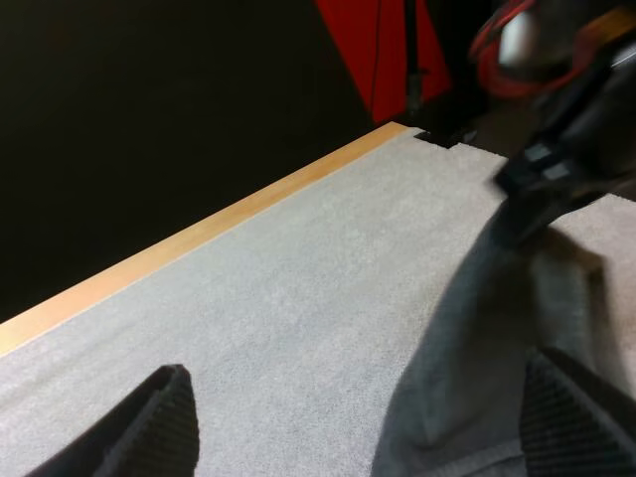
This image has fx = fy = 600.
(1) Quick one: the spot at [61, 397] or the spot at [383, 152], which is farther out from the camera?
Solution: spot at [383, 152]
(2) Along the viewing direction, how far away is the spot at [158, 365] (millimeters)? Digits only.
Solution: 552
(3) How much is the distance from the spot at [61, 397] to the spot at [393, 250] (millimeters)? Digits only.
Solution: 357
